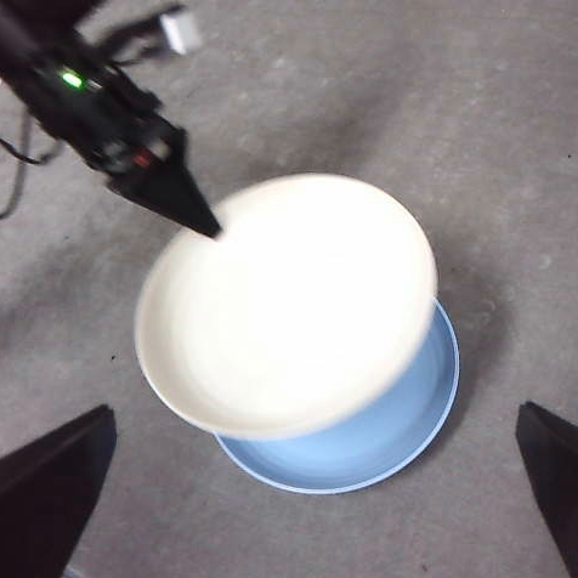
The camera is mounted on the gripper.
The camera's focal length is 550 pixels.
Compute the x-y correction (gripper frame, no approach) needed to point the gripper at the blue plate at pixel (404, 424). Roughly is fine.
Right by 7 cm, then down by 17 cm

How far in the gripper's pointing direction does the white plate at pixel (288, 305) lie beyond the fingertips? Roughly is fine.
About 25 cm

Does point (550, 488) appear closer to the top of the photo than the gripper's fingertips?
No

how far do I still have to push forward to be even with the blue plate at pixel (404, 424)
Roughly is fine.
About 24 cm

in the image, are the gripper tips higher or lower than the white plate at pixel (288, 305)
Lower

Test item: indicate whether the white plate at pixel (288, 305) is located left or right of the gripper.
Left

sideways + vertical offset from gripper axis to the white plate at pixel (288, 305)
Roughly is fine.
Left by 2 cm, then down by 8 cm

